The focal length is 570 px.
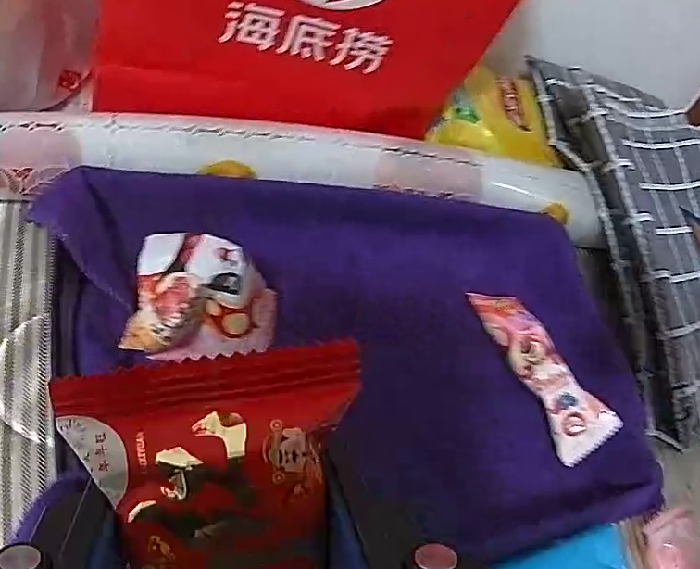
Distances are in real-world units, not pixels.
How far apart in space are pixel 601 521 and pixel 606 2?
44.9 cm

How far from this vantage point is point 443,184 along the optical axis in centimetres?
35.0

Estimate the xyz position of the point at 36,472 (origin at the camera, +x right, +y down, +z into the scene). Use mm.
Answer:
(-127, 79, 199)

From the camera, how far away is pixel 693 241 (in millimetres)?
481

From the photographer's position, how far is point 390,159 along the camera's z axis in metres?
0.328

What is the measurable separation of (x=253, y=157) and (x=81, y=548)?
0.242m

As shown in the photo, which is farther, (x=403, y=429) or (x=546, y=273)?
(x=546, y=273)

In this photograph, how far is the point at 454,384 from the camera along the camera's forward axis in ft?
1.036

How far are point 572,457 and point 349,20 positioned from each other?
27.1 centimetres

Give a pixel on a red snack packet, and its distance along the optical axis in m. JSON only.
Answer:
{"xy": [217, 498], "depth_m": 0.088}

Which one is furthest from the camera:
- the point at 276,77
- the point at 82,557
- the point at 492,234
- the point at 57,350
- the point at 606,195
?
the point at 606,195

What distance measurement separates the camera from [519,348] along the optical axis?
13.02 inches

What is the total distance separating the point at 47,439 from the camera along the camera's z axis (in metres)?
0.209

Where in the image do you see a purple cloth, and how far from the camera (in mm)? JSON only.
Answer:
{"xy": [420, 294], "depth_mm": 342}

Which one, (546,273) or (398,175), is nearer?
(398,175)

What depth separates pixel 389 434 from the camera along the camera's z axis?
0.279 meters

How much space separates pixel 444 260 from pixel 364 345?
9.4 centimetres

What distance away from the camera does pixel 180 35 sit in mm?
278

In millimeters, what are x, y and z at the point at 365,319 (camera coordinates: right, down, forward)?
(9, 19, 313)
